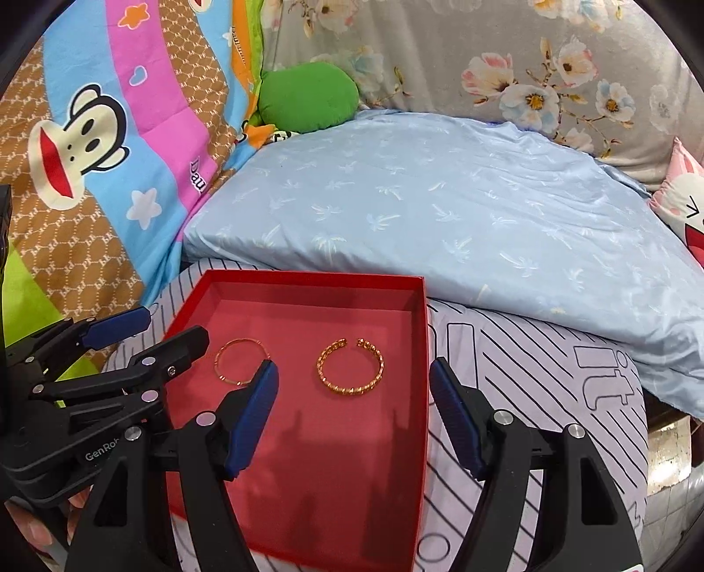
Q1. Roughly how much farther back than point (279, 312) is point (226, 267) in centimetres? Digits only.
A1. 6.4

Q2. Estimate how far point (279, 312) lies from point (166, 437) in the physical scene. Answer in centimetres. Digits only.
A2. 22.8

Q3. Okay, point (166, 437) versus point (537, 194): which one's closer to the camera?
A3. point (166, 437)

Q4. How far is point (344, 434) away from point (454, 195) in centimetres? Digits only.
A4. 36.8

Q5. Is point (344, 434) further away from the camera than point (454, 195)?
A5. no

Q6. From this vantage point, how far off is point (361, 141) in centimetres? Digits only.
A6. 60.5

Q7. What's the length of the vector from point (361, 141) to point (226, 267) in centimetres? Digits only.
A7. 47.2

